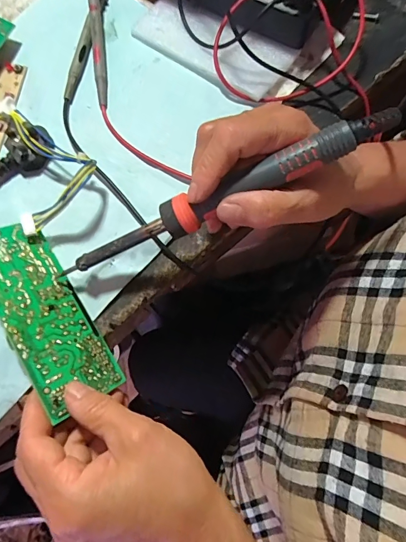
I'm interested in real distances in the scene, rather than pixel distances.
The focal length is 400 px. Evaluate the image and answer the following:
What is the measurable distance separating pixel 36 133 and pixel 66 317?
0.148 meters

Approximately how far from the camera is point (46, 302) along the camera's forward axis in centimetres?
27.6

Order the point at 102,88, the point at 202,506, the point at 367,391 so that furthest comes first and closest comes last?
the point at 102,88 → the point at 367,391 → the point at 202,506

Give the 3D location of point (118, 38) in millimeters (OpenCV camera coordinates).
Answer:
(-75, -206, 339)

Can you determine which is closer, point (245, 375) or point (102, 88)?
point (102, 88)

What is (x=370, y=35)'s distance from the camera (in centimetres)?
34.1

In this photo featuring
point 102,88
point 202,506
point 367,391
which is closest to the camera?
point 202,506

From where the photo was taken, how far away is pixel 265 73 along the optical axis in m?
0.315

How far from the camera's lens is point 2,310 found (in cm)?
25.8

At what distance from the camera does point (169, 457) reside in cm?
22.6

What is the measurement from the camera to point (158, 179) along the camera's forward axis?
12.25 inches

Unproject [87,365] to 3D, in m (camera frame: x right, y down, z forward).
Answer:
(-0.078, 0.063, 0.269)

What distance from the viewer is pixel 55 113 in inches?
12.94

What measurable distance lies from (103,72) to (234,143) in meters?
0.177

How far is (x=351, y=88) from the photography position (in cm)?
32.9

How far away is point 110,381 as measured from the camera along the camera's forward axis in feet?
0.891

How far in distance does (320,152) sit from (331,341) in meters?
0.149

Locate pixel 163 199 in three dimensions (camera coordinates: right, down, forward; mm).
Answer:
(-31, -56, 307)

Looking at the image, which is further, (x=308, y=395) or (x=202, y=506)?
(x=308, y=395)

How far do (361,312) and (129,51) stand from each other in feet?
0.942

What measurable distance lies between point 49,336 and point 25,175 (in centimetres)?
13.9

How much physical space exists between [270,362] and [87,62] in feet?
1.273

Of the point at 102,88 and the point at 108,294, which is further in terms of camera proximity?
the point at 102,88
